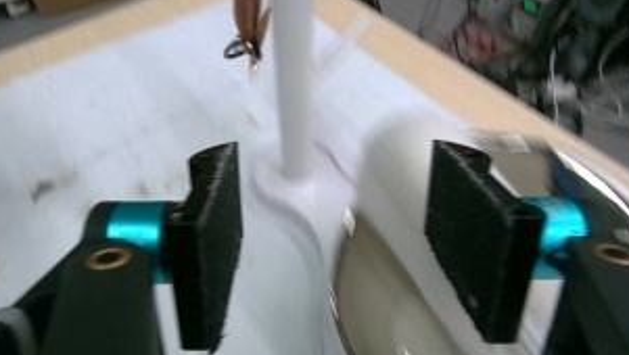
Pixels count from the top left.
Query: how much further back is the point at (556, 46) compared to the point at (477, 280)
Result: 51.7 in
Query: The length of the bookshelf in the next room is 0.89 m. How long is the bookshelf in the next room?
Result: The bookshelf in the next room is 0.89 m long.
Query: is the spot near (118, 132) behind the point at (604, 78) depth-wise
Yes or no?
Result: no
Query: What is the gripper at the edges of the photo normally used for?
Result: It is normally used for grasping and holding objects.
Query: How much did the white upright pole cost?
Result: The photo can't tell me that.
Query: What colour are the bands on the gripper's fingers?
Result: The bands on the gripper's fingers are bright turquoise blue.
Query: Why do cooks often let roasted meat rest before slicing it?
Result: Resting helps the meat keep more of its juices when it is cut.
